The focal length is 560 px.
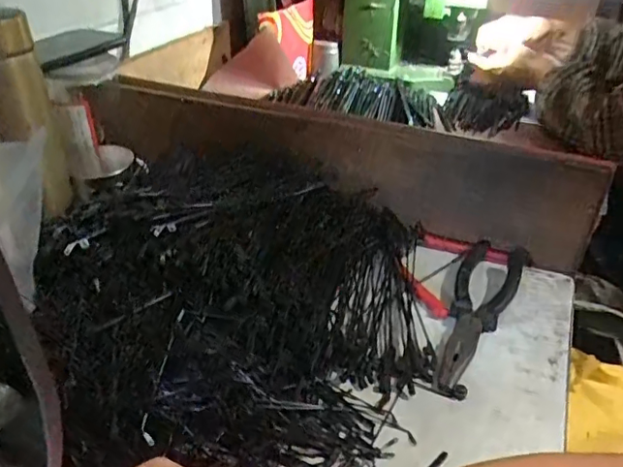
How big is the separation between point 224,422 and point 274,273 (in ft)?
0.414

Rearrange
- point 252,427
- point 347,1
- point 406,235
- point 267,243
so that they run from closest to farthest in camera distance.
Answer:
1. point 252,427
2. point 267,243
3. point 406,235
4. point 347,1

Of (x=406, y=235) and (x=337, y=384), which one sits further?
(x=406, y=235)

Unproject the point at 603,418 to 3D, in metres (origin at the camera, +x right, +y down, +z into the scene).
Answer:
(0.308, 0.195, 0.587)

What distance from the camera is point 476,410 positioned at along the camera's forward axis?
404 millimetres

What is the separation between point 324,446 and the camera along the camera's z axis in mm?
374

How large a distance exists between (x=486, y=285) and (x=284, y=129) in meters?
0.260

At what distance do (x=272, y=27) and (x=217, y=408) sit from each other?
2.195 feet

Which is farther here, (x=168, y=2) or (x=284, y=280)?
(x=168, y=2)

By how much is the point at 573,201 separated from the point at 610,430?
25.4 cm

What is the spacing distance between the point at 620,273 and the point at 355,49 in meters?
0.570

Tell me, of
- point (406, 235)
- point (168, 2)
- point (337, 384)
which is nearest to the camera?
point (337, 384)

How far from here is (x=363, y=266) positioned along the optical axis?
21.05 inches

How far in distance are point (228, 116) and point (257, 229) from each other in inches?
6.49

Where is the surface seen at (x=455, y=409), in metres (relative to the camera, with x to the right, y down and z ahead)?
(0.105, 0.129, 0.406)

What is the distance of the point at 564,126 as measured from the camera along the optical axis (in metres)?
0.796

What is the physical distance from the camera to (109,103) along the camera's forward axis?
635mm

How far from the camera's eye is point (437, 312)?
0.480m

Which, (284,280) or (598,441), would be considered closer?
(284,280)

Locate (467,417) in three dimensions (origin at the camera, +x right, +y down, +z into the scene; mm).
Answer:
(113, 133, 403)

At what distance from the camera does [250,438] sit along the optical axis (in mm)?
373

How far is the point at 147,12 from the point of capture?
0.753 m

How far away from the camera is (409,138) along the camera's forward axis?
54.1 cm
